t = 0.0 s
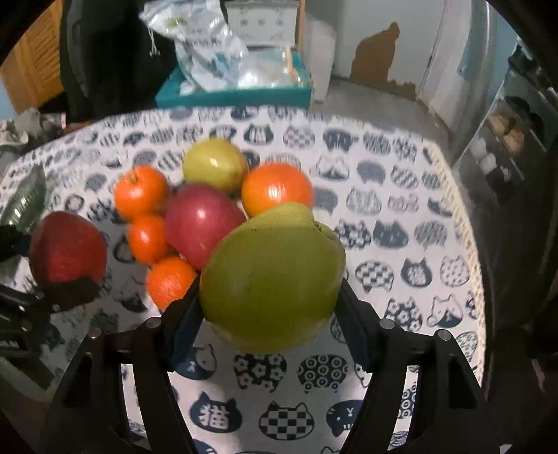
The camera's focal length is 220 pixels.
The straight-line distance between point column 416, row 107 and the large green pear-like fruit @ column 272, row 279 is one hundred seventy-six centimetres.
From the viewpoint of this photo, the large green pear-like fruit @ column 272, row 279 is eight centimetres away.
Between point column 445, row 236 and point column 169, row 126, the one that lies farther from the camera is point column 169, row 126.
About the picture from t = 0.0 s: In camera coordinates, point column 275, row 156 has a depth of twenty-six centimetres.
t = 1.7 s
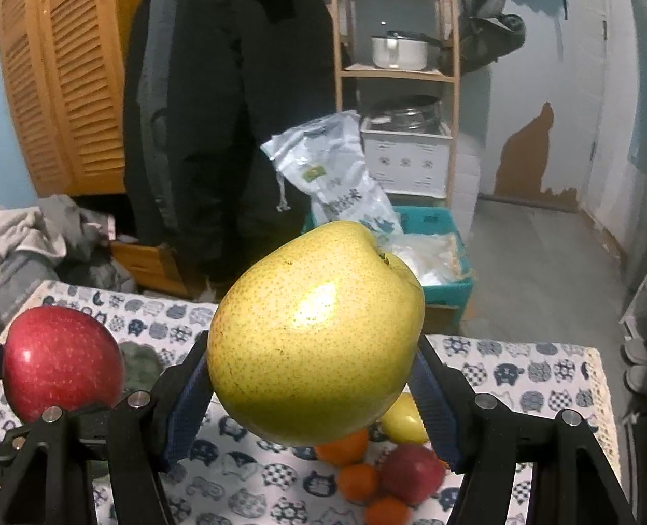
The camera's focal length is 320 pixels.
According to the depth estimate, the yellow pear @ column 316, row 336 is eight centimetres from the camera.
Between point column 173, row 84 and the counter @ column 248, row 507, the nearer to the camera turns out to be the counter @ column 248, row 507.
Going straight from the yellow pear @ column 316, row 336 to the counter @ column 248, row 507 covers thirty-four centimetres.
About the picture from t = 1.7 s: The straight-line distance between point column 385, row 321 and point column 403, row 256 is fifty-six centimetres.
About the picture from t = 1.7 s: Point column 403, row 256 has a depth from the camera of sixty-two centimetres.
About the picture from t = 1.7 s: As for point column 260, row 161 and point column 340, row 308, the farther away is point column 260, row 161.
